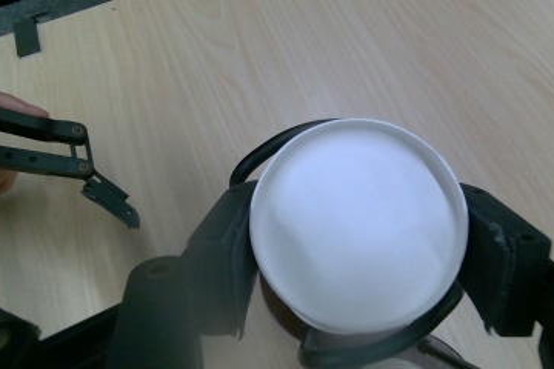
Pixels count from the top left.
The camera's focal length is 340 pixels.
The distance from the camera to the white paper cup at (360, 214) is 0.082 m.
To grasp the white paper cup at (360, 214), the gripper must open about 0.053 m.
